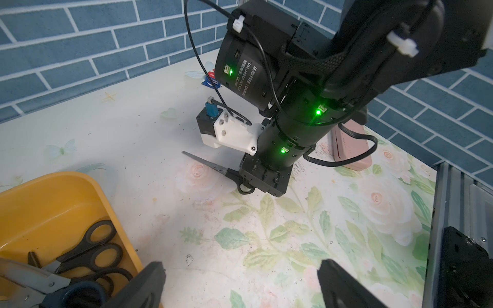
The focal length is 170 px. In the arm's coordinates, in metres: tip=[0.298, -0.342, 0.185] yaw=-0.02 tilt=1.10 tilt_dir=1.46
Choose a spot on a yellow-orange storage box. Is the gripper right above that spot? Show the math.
Yellow-orange storage box: pixel (53, 178)
Going straight down, the gripper lands at: (218, 281)
Offset right in the picture ≈ -0.210 m
Offset up in the picture ≈ 0.092 m
Picture right, in the arm's axes = (cos(yaw), sin(yaw)) = (cos(-0.02), sin(-0.02)) = (1.000, -0.020)
Picture up, in the arm's axes = (-sin(yaw), cos(yaw)) = (0.020, 1.000)
Move = offset right × picture right + offset up × picture up = -0.210 × (1.000, -0.020) + 0.092 × (0.020, 1.000) = (-0.208, 0.096) m
New position = tip + move = (0.298, -0.342) + (-0.208, 0.096) = (0.090, -0.246) m
Length of the move = √((-0.208)² + 0.096²) = 0.229 m
Lined up (within 0.02 m)? 0.229 ≥ 0.02, so no
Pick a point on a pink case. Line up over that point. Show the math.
Pink case: pixel (349, 148)
Going straight down, the gripper lands at: (218, 281)
Offset right in the picture ≈ 0.258 m
Offset up in the picture ≈ 0.222 m
Picture right, in the arm's axes = (cos(yaw), sin(yaw)) = (cos(-0.02), sin(-0.02)) = (1.000, -0.020)
Picture up, in the arm's axes = (-sin(yaw), cos(yaw)) = (0.020, 1.000)
Move = offset right × picture right + offset up × picture up = 0.258 × (1.000, -0.020) + 0.222 × (0.020, 1.000) = (0.262, 0.217) m
New position = tip + move = (0.298, -0.342) + (0.262, 0.217) = (0.560, -0.125) m
Length of the move = √(0.262² + 0.217²) = 0.340 m
Lined up already (within 0.02 m)? 0.340 ≥ 0.02, so no
